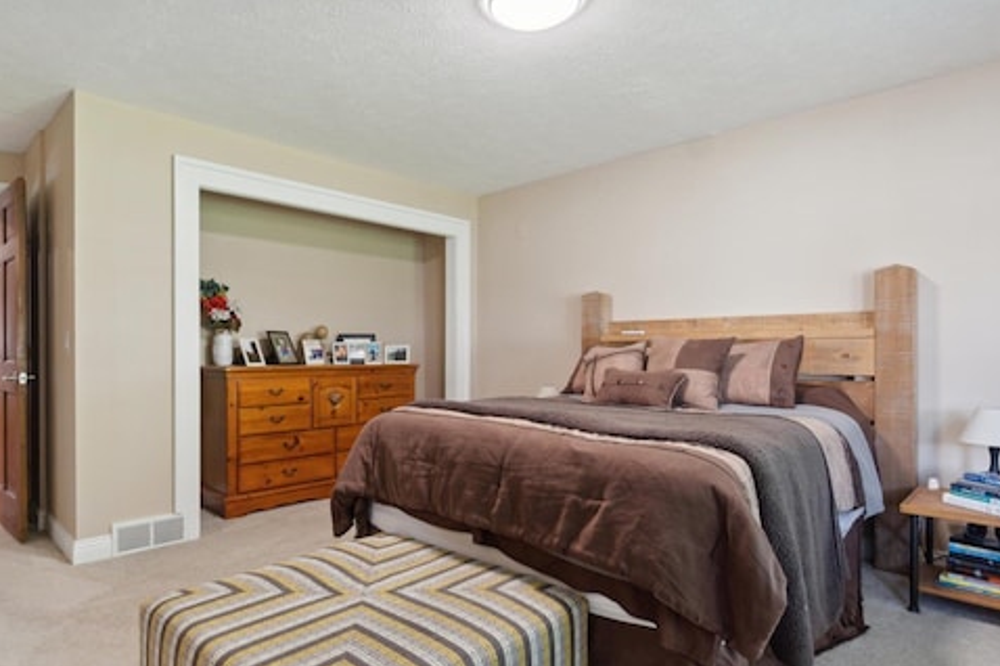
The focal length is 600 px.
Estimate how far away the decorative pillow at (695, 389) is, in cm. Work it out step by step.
Edges: (681, 392), (718, 392)
Physical size: about 18.3 cm
Size in the image = 718 - 681 = 37 px
Depth = focal length * physical size / size in the image = 600 * 18.3 / 37 = 296.8 cm
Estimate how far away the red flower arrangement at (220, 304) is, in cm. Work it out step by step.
Edges: (215, 278), (215, 330)
Physical size: about 35.0 cm
Size in the image = 330 - 278 = 52 px
Depth = focal length * physical size / size in the image = 600 * 35.0 / 52 = 403.8 cm
